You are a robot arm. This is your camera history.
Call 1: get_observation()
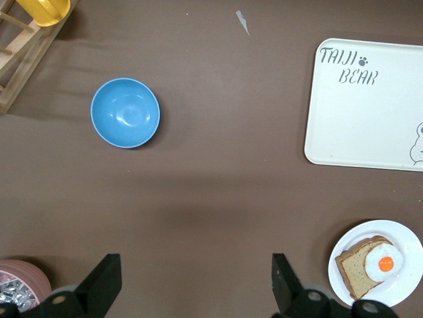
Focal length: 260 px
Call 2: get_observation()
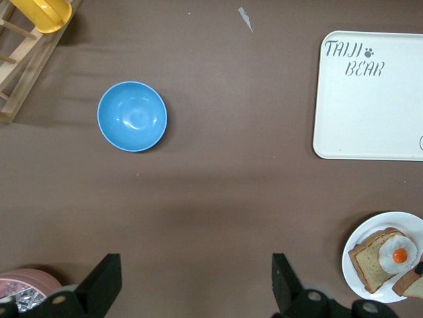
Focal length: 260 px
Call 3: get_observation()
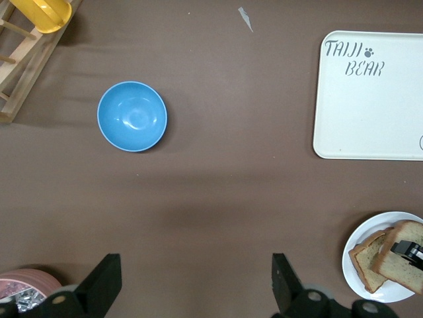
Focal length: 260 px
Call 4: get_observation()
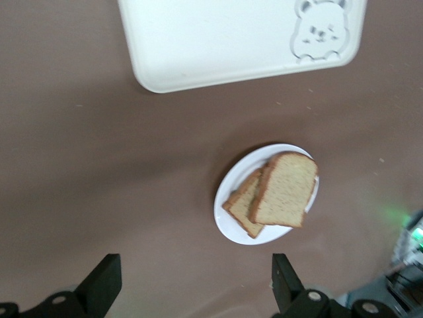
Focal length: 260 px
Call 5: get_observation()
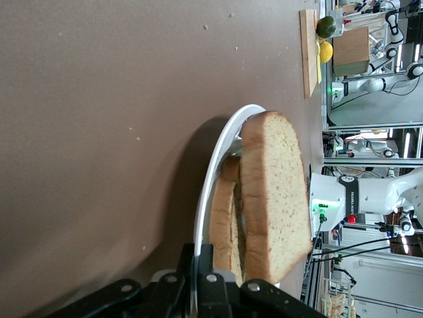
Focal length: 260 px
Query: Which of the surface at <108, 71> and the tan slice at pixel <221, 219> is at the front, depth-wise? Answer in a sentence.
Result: Of the tan slice at pixel <221, 219> and the surface at <108, 71>, the one nearer the lens is the surface at <108, 71>.
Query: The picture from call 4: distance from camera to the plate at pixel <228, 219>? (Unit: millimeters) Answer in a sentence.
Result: The plate at pixel <228, 219> lies at roughly 497 millimeters from the camera.
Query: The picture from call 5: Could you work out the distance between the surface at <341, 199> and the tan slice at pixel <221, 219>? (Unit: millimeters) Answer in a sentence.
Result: A string stretched from the surface at <341, 199> to the tan slice at pixel <221, 219> would measure 702 millimeters.
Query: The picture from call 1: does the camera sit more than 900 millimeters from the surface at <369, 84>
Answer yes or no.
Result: no
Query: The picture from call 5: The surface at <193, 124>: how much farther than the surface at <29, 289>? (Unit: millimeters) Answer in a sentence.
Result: Along the depth axis, the surface at <193, 124> lies beyond the surface at <29, 289> by 104 millimeters.
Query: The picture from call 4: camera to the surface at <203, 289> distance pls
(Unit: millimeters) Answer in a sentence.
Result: The range from the camera to the surface at <203, 289> is 583 millimeters.
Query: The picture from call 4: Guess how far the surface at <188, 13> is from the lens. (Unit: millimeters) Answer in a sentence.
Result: The surface at <188, 13> has a depth from the camera of 343 millimeters.
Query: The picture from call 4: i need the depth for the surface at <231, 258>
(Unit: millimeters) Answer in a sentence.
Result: Relative to the camera, the surface at <231, 258> sits at a depth of 574 millimeters.
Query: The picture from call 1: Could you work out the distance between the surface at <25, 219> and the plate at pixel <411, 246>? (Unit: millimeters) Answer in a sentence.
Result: The actual distance between the surface at <25, 219> and the plate at pixel <411, 246> is close to 890 millimeters.
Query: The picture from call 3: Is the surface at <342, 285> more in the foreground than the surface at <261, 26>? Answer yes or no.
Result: no
